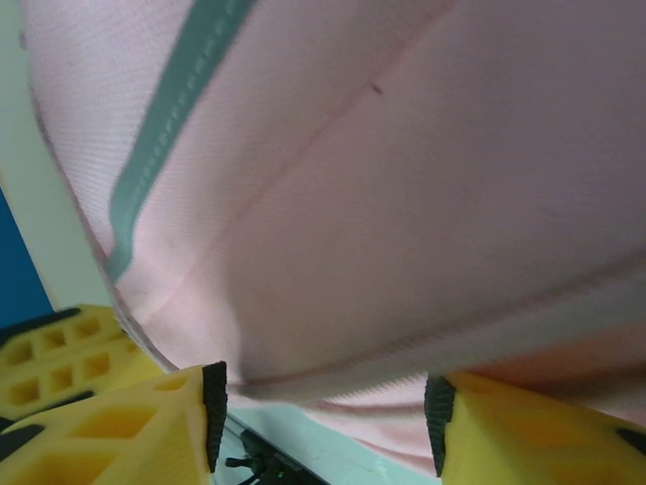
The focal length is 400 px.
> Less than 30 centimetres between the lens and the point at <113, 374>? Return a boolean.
true
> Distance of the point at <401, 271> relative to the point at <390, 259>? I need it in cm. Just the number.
0.3
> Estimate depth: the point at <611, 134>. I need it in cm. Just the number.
5.6
